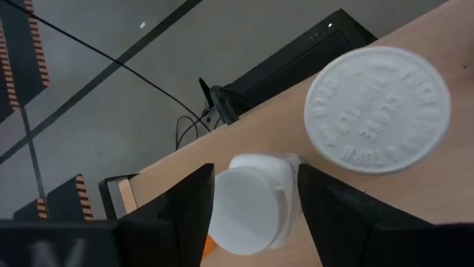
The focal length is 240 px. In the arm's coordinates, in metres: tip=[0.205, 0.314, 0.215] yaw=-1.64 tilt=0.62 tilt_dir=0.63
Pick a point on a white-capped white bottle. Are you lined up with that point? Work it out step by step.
White-capped white bottle: at (248, 211)
Spot straight below the gripper: (260, 177)
Offset right in the image: about -0.004 m
Offset up in the image: about -0.014 m
Image right, in the arm's axes = (cos(yaw), sin(yaw)) = (cos(-1.64), sin(-1.64)) = (-0.069, -0.998)
Image up, in the arm's axes = (-sin(yaw), cos(yaw)) = (0.998, -0.069)
Move = offset right * image right + offset up * image up = -0.004 * (-0.069, -0.998) + (-0.014) * (0.998, -0.069) = (-0.014, 0.005) m
Goal = tip + move = (0.205, 0.314) + (-0.014, 0.005) = (0.191, 0.319) m
Length of the move = sqrt((-0.014)^2 + 0.005^2) = 0.015 m
Lined up (within 0.02 m)? 0.015 < 0.02, so yes
